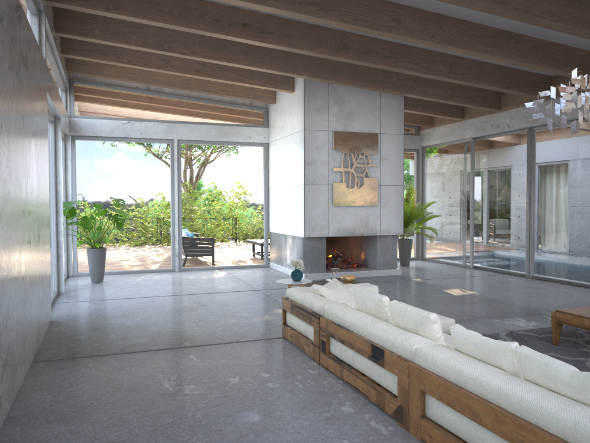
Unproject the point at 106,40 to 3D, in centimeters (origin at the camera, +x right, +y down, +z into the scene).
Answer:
(-269, -259, 731)

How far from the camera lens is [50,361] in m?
4.50

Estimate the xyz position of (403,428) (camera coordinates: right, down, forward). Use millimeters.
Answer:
(659, 1258, 3102)

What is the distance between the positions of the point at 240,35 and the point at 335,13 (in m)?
1.44

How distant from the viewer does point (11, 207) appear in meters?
3.59

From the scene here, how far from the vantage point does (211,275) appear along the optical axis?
32.3 ft

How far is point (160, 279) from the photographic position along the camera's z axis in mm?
9327

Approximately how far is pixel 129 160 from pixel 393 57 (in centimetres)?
549

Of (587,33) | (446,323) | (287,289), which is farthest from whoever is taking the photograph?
(587,33)

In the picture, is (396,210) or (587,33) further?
(396,210)

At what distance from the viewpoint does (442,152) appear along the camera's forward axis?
11611mm

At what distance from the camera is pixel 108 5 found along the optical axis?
244 inches

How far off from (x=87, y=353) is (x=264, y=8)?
407 centimetres

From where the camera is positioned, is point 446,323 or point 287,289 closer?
point 446,323

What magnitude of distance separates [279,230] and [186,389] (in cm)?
677

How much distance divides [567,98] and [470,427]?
2660mm

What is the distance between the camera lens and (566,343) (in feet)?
16.2

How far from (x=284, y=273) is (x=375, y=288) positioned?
4820 mm

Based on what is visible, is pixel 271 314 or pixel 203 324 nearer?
pixel 203 324

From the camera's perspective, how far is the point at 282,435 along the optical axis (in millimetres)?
3015

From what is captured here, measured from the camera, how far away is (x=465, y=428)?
2586 mm

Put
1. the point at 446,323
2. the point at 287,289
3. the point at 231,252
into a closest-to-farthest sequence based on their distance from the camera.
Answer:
the point at 446,323, the point at 287,289, the point at 231,252

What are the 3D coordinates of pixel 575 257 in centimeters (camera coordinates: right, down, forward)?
(464, 60, 846)
